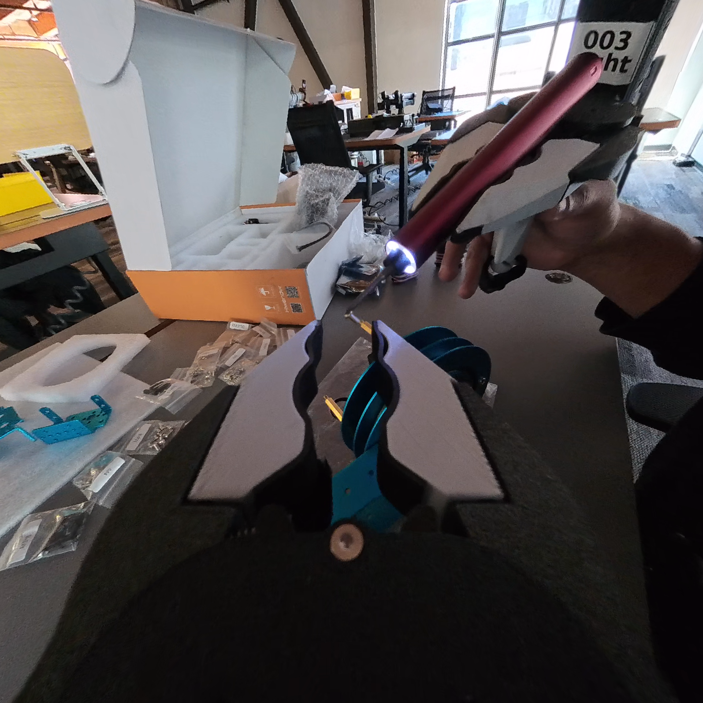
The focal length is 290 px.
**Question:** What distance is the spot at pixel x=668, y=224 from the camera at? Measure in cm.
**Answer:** ~24.1 cm

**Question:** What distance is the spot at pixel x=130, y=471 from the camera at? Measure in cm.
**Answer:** ~26.9 cm

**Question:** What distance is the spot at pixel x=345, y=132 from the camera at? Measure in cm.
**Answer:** ~259.8 cm

